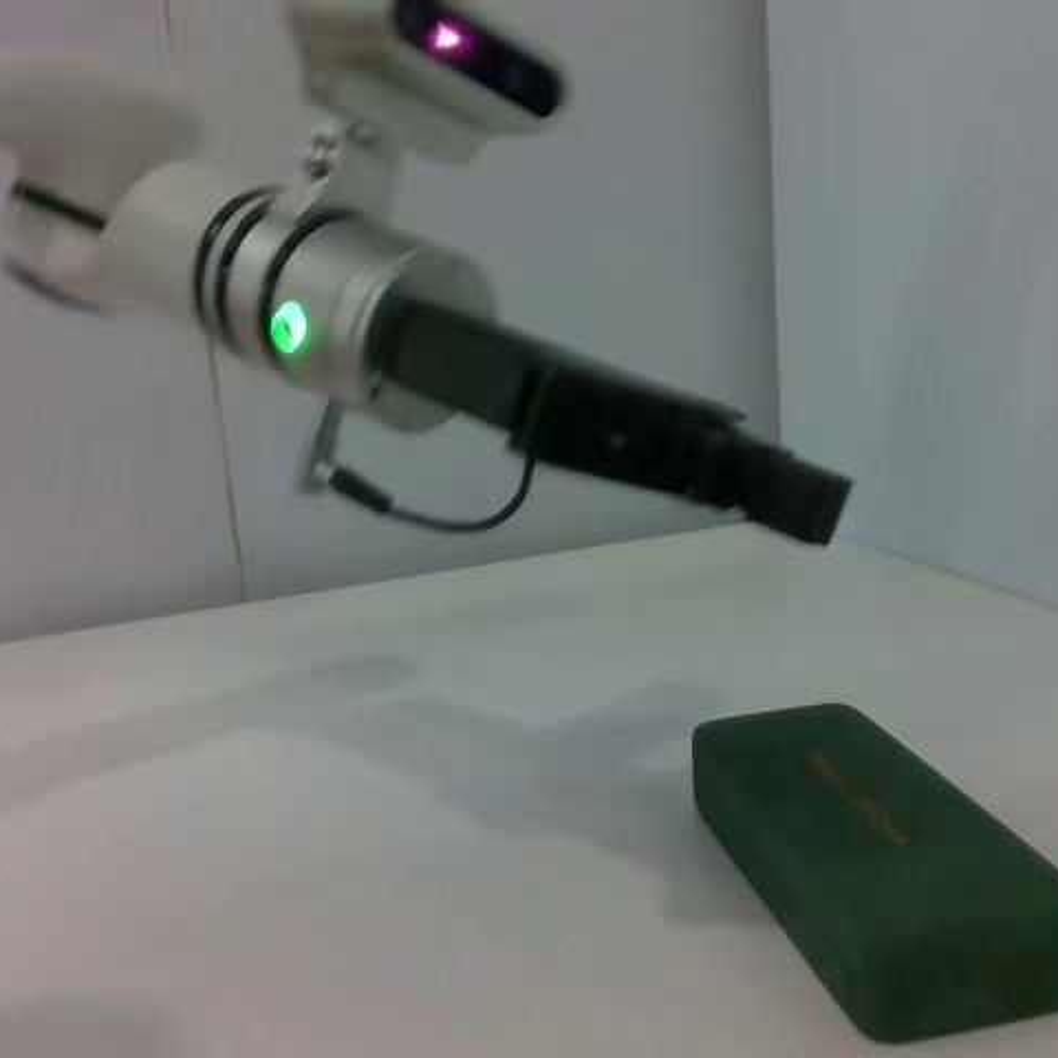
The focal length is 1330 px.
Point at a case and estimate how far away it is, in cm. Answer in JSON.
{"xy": [893, 871], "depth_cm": 36.6}
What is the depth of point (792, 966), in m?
0.380
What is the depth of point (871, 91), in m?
0.726
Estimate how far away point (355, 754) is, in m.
0.529
